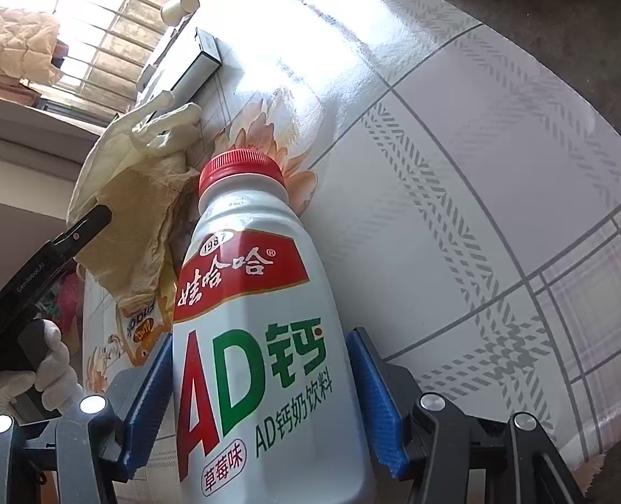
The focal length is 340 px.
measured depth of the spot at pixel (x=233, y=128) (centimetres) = 22.1
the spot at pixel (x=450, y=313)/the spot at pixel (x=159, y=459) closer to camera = spot at pixel (x=450, y=313)
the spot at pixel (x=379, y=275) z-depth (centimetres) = 12.1
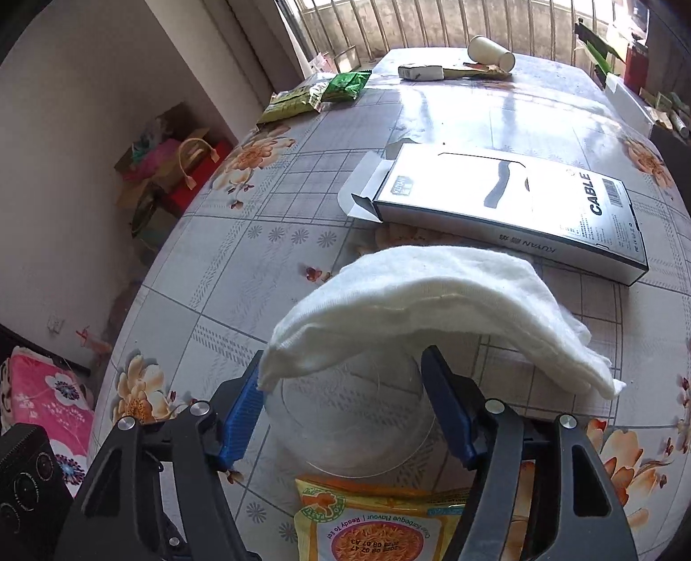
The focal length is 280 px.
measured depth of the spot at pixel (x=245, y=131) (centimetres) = 98.7
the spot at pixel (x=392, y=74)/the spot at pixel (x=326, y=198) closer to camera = spot at pixel (x=326, y=198)
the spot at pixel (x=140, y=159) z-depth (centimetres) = 85.6
